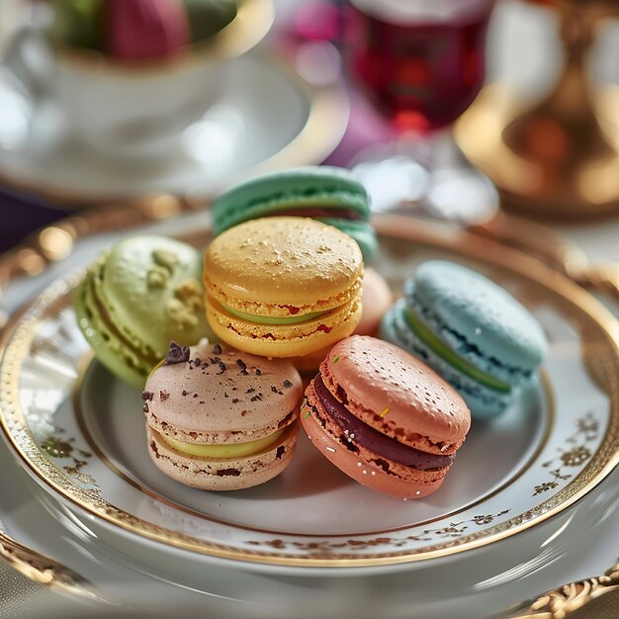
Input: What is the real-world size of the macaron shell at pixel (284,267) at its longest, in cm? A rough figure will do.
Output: 4
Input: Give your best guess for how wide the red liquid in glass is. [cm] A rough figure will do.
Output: 5
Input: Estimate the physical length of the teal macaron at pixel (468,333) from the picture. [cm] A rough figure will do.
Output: 5
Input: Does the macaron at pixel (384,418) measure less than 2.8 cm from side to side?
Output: Nope.
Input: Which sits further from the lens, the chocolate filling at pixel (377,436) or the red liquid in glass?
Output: red liquid in glass
